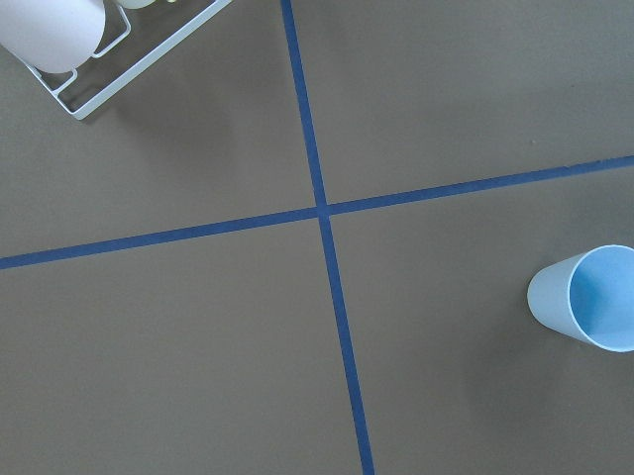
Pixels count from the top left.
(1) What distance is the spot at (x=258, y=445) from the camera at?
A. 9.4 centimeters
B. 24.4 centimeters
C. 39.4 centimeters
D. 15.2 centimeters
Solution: C
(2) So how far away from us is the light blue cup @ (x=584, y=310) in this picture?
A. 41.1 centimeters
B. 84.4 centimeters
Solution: A
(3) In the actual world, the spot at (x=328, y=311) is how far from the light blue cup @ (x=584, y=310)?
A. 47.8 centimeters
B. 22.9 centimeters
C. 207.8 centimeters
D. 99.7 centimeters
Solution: B
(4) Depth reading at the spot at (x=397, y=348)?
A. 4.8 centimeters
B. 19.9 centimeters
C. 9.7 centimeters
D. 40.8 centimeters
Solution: D
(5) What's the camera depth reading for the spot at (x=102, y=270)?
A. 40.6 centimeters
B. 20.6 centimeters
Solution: A
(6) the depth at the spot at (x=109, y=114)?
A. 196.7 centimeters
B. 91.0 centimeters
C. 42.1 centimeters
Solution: C
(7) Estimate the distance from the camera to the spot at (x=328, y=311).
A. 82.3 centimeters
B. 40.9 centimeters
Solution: B
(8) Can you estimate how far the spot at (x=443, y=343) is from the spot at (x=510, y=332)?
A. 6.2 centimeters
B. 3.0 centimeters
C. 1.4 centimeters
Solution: A
